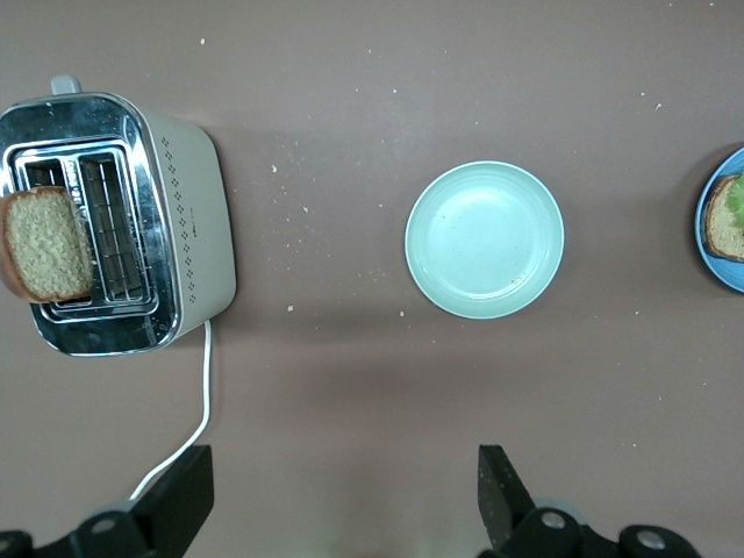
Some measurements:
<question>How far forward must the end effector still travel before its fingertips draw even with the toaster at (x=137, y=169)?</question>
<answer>Estimated 26.0 cm.</answer>
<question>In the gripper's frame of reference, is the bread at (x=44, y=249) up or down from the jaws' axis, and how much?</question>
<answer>The gripper should go 7.2 cm up.</answer>
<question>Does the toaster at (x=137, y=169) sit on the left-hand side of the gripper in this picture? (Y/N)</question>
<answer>Y</answer>
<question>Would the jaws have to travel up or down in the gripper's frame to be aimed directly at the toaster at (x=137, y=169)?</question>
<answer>You'd move up.</answer>
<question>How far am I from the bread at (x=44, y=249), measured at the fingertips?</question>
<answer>38.9 cm.</answer>
